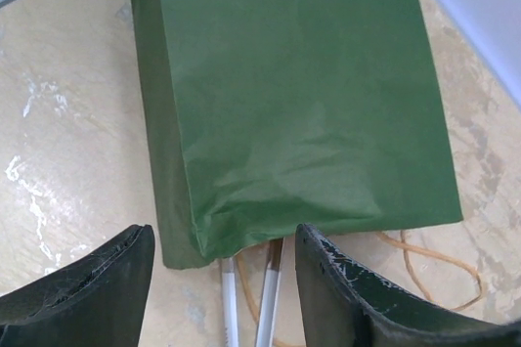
Determine whether the gripper is lined up with the green paper bag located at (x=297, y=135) to a tolerance of 0.038 metres.
No.
how far ahead along the gripper direction is the green paper bag
Answer in meters.
0.118
